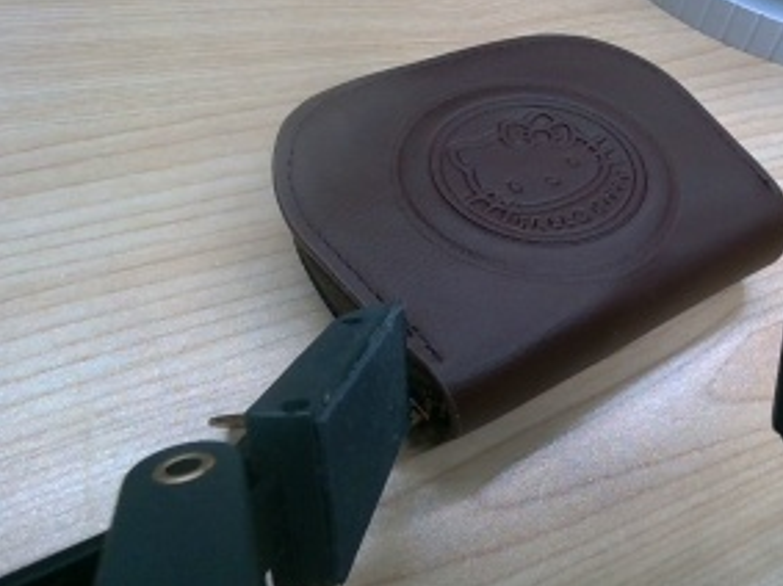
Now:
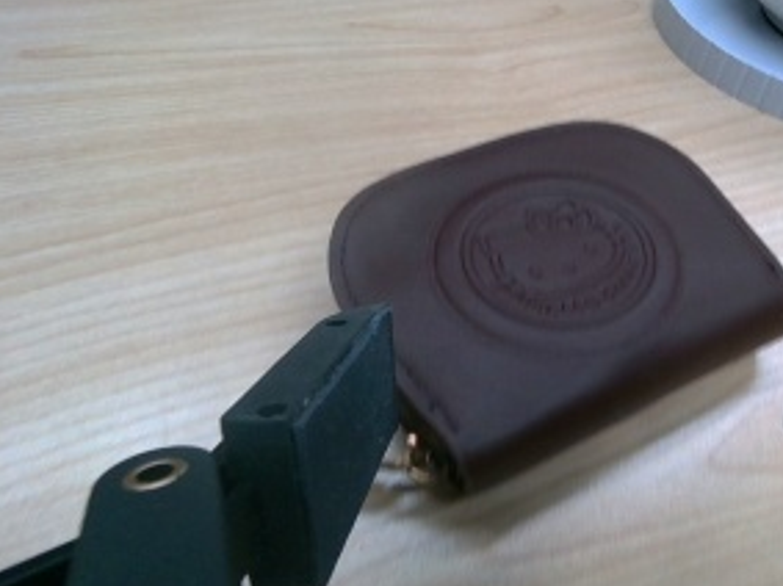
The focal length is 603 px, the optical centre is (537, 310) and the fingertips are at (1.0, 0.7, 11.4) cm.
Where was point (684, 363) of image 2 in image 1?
[684, 282]
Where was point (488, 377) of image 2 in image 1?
[472, 299]
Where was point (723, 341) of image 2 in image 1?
[723, 259]
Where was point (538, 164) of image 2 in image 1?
[509, 77]
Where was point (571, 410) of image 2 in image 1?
[567, 333]
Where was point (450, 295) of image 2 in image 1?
[420, 211]
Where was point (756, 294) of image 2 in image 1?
[752, 211]
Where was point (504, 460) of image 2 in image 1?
[497, 393]
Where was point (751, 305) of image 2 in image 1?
[748, 222]
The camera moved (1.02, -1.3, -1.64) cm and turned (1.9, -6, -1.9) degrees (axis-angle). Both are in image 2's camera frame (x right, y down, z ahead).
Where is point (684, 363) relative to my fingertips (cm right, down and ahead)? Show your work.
Match in image 1: (684, 282)
Lens distortion: small
Corrected for the turn = (684, 282) rotated by (-1.9, 6, 1.9) degrees = (753, 308)
Parallax in x = 753 - 684 = 69 px
Pixels from centre = 753 - 537 = 216 px
Depth = (focal length · move right - pixels from centre · move ahead) / parallax = (603 · 1.02 - 216 · (-1.64)) / 69 = (615.06 - (-354.24)) / 69 = 969.3 / 69 = 14.0 cm
Right of the camera = (x - centre x) · depth / focal length = (684 - 537) · 14.0 / 603 = 3.4 cm
Down from the camera = (y - centre y) · depth / focal length = (363 - 310) · 14.0 / 603 = 1.2 cm
Offset = (right, down, depth) - fingertips = (3.4, 1.2, 14.0) - (1.0, 0.7, 11.4) = (2.4, 0.5, 2.6) cm
Is that point where the fingertips would close? no
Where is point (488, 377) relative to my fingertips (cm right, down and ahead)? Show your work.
Match in image 1: (472, 299)
Lens distortion: small
Corrected for the turn = (472, 299) rotated by (-1.9, 6, 1.9) degrees = (535, 318)
Parallax in y = 318 - 377 = -59 px
Pixels from centre = 318 - 310 = 8 px
Depth = (focal length · move down - pixels from centre · move ahead) / parallax = (603 · (-1.3) - 8 · (-1.64)) / (-59) = (-783.9 - (-13.12)) / (-59) = -770.78 / (-59) = 13.1 cm
Right of the camera = (x - centre x) · depth / focal length = (488 - 537) · 13.1 / 603 = -1.1 cm
Down from the camera = (y - centre y) · depth / focal length = (377 - 310) · 13.1 / 603 = 1.5 cm
Offset = (right, down, depth) - fingertips = (-1.1, 1.5, 13.1) - (1.0, 0.7, 11.4) = (-2.1, 0.8, 1.7) cm
Is that point where the fingertips would close? maybe
